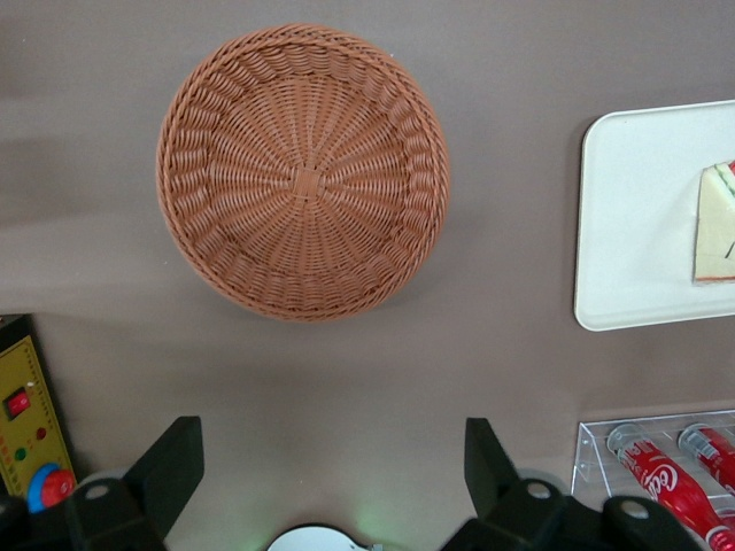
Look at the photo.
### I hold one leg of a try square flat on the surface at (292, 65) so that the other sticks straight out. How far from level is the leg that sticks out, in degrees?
31

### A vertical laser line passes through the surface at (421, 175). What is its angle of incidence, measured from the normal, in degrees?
63

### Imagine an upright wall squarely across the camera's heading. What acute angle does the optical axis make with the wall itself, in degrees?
18

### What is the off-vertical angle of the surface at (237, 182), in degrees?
90

